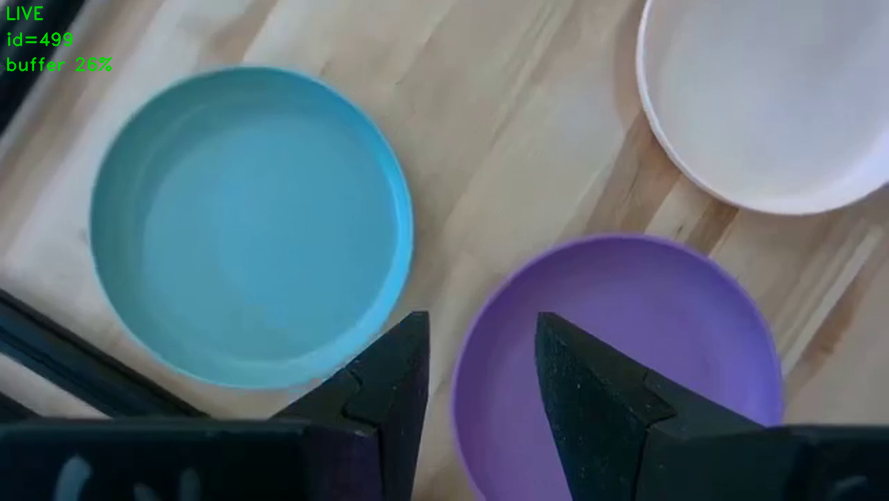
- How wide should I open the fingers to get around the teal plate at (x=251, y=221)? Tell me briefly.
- The teal plate at (x=251, y=221) is roughly 0.188m across.
